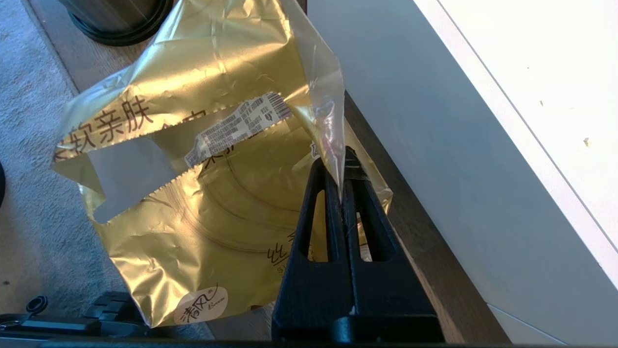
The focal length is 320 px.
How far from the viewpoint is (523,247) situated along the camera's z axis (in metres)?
0.344

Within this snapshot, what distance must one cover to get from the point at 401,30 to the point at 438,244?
48.5 centimetres

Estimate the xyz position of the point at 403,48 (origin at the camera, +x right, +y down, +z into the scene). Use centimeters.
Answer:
(10.3, -13.6, 34.2)

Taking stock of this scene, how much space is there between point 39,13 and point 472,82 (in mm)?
901

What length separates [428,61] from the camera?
31.6 centimetres

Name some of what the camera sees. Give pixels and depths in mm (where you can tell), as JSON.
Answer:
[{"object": "white cabinet", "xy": [437, 144], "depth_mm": 391}, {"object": "gold wrapper", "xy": [193, 144]}]

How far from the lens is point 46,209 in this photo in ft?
2.149

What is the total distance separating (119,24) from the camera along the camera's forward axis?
66.0 centimetres

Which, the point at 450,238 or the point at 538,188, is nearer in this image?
the point at 538,188

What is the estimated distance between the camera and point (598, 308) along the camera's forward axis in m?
0.284

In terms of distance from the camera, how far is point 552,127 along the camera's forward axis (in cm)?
25.5

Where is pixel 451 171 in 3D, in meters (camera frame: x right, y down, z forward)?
(0.182, -0.003, 0.399)

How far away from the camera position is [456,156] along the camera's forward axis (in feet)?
1.209

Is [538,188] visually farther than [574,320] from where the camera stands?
No

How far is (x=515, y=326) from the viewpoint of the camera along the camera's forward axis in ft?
1.541

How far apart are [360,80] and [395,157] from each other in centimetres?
15.2

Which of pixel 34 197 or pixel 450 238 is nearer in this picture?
pixel 450 238

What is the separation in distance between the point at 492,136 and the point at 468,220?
7.26 inches
